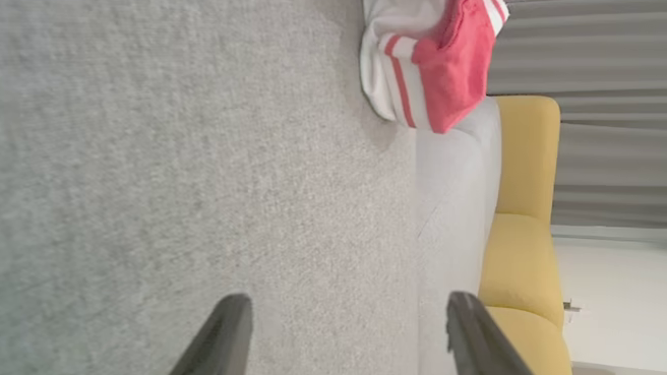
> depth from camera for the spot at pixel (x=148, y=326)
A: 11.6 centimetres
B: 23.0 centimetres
A
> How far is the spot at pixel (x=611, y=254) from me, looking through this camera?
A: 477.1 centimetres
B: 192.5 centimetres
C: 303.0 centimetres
C
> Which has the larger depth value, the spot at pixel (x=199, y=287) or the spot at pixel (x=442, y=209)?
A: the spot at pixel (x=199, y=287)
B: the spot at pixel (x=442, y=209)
B
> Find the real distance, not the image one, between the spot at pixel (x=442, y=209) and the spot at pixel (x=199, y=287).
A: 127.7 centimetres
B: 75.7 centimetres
B
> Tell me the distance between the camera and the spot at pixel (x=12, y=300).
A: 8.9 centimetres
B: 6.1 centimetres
A
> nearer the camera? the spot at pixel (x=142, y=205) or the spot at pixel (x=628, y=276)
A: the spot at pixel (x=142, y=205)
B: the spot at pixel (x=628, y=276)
A
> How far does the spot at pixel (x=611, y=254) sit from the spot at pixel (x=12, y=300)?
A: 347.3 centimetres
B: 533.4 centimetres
A
